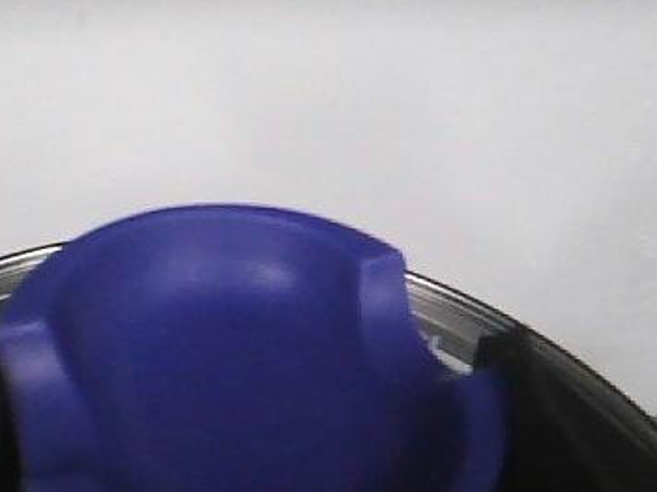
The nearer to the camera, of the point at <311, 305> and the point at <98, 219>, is the point at <311, 305>.
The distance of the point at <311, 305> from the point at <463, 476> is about 3 centimetres.
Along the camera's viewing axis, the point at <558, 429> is 9 centimetres out.
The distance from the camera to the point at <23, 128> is 35 centimetres.
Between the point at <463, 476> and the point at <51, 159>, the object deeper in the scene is the point at <51, 159>.
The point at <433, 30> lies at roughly 37 centimetres from the camera.
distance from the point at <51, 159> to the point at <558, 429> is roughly 30 centimetres
